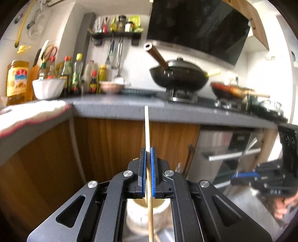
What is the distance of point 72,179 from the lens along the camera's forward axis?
323 mm

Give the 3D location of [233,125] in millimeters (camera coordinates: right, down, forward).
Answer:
(358, 10, 390)

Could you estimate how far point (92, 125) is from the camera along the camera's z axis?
0.356 m

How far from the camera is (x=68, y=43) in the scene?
51.7 centimetres

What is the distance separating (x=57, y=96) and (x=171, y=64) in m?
0.548

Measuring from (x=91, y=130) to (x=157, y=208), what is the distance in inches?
12.47

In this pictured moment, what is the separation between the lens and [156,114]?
0.340 meters

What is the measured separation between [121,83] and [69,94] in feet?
1.384

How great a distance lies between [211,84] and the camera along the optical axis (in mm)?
746

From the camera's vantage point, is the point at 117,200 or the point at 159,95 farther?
the point at 159,95

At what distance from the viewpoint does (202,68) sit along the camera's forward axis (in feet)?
2.889

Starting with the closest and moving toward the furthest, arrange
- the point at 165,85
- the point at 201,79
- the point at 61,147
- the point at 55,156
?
the point at 55,156
the point at 61,147
the point at 201,79
the point at 165,85

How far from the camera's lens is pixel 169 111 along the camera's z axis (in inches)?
13.40

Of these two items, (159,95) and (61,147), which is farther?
(159,95)

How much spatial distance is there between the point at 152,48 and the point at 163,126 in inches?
10.43

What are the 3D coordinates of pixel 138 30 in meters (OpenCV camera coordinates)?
(-0.077, -0.663, 0.625)

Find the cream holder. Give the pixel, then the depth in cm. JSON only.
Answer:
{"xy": [138, 216], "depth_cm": 16.5}

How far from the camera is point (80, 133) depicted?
14.13 inches

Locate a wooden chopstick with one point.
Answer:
[147,130]
